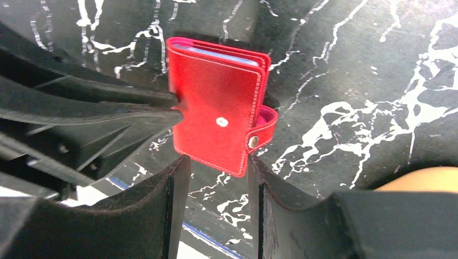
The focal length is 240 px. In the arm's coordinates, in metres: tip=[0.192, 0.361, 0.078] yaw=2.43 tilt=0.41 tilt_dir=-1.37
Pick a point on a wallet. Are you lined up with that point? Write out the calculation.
Wallet: at (218, 73)
Where the gripper would land: (234, 126)
Error right in the picture ≈ -0.012 m
Error up in the picture ≈ 0.041 m
Picture right, in the arm's axes = (cos(yaw), sin(yaw)) = (cos(2.43), sin(2.43)) = (-0.757, 0.653)
Picture up, in the arm's axes = (-sin(yaw), cos(yaw)) = (-0.653, -0.757)
Move = error right × picture right + error up × picture up = -0.012 × (-0.757, 0.653) + 0.041 × (-0.653, -0.757) = (-0.018, -0.039) m
Goal = tip + move = (0.192, 0.361) + (-0.018, -0.039) = (0.174, 0.322) m
Distance to move = √((-0.018)² + (-0.039)²) = 0.043 m
Lined up (within 0.02 m)? 0.043 ≥ 0.02, so no
